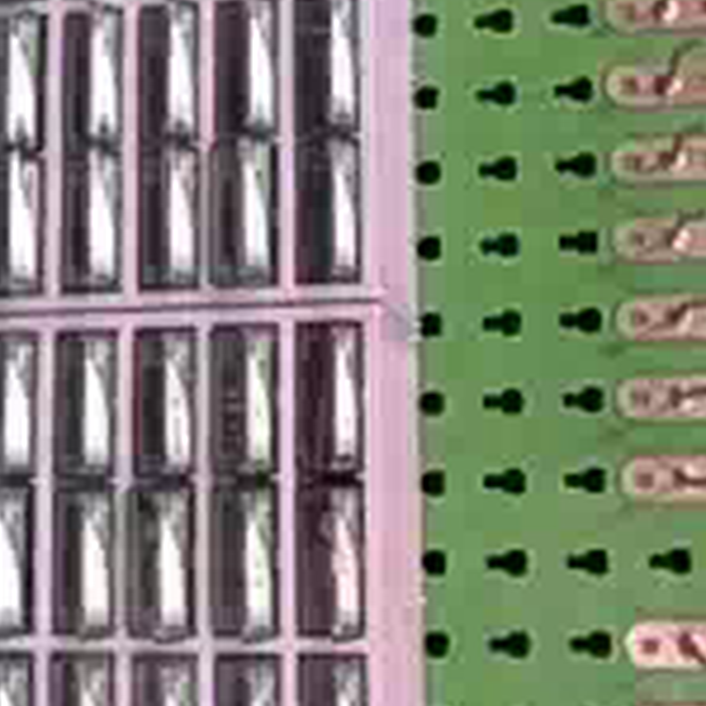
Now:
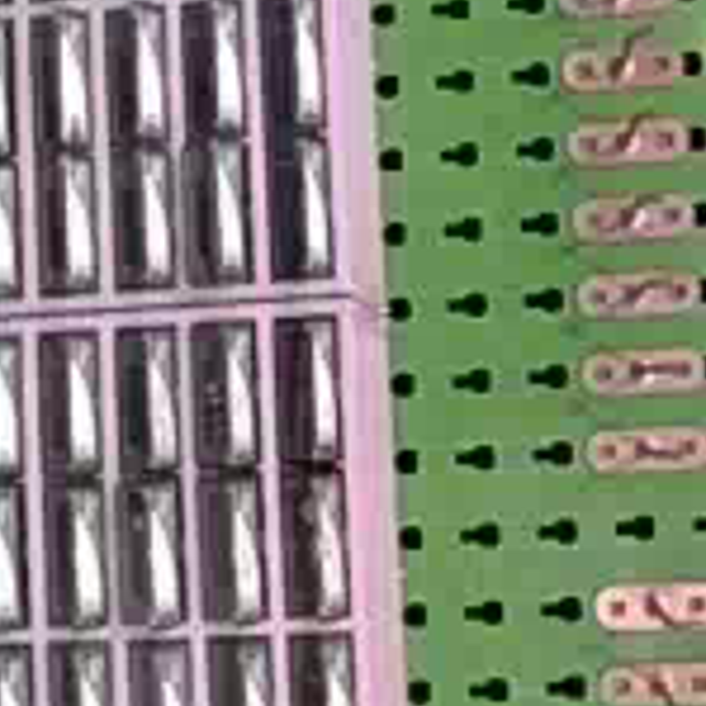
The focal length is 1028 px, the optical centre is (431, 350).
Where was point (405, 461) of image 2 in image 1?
[431, 482]
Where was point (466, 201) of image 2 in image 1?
[504, 216]
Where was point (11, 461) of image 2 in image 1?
[23, 461]
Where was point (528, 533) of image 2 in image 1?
[557, 562]
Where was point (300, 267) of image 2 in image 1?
[327, 272]
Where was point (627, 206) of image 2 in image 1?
[670, 225]
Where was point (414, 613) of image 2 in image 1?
[435, 642]
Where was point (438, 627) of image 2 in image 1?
[459, 658]
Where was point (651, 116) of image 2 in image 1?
[697, 133]
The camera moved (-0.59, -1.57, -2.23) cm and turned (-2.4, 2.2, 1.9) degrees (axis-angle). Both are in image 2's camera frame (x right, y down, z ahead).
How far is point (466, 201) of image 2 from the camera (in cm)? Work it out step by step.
In image 1: (504, 216)
Lens distortion: small
Without the rotation = (504, 216) rotated by (2.4, -2.2, -1.9) degrees = (460, 171)
Shift in y = 171 − 201 = -30 px
Pixels from centre = 171 − 350 = -179 px
Depth = (focal length × move down − pixels from centre × move ahead) ÷ shift = (1028 × (-1.57) − (-179) × (-2.23)) ÷ (-30) = (-1613.96 − 399.17) ÷ (-30) = -2013.13 ÷ (-30) = 67.1 cm
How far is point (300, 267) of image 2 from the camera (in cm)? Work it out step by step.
In image 1: (327, 272)
Lens distortion: small
Without the rotation = (327, 272) rotated by (2.4, -2.2, -1.9) degrees = (283, 232)
Shift in y = 232 − 267 = -35 px
Pixels from centre = 232 − 350 = -118 px
Depth = (focal length × move down − pixels from centre × move ahead) ÷ shift = (1028 × (-1.57) − (-118) × (-2.23)) ÷ (-35) = (-1613.96 − 263.14) ÷ (-35) = -1877.1 ÷ (-35) = 53.6 cm
